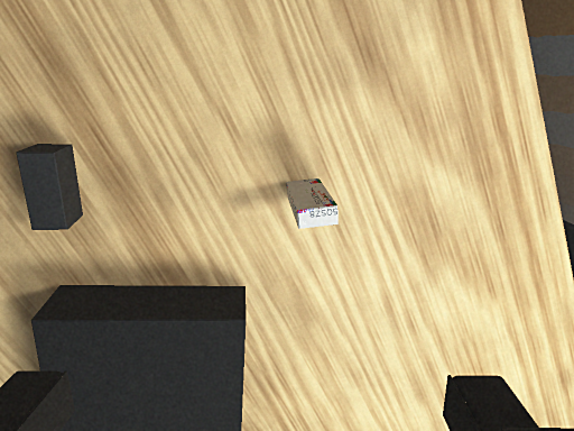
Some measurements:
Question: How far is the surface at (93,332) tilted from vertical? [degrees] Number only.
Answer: 90

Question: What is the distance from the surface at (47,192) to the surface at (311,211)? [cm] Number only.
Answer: 18

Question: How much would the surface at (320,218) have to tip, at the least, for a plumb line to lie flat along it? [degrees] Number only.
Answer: 90

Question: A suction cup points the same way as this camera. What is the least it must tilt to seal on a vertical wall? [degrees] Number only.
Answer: 68

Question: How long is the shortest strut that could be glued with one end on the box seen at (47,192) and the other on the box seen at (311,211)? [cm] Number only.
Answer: 16

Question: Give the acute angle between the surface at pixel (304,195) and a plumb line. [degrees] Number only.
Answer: 0

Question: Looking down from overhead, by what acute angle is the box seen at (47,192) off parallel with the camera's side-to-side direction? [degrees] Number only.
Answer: 88

